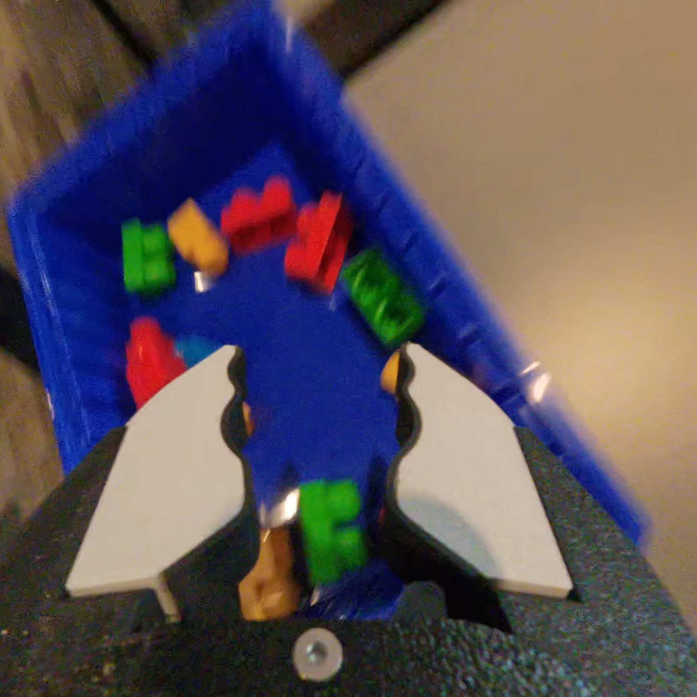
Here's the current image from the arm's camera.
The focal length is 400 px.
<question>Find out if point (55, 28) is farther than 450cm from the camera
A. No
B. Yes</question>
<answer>A</answer>
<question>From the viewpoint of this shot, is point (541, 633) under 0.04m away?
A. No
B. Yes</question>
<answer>A</answer>
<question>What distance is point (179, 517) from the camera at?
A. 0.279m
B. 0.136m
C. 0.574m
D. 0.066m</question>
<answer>D</answer>
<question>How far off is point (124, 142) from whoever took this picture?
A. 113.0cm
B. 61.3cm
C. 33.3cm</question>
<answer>C</answer>
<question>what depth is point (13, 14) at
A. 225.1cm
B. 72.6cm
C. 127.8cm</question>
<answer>A</answer>
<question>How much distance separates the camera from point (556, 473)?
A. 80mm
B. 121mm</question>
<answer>A</answer>
